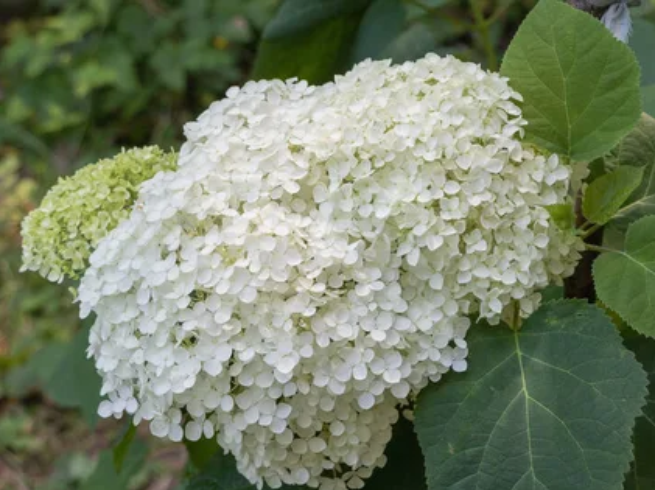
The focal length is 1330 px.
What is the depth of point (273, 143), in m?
0.624
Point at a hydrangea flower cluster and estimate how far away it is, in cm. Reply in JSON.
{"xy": [321, 265], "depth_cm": 59.3}
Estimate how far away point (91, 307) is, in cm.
62.1
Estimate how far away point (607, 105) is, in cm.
64.1
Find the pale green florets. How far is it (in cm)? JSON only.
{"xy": [86, 210], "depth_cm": 66.5}
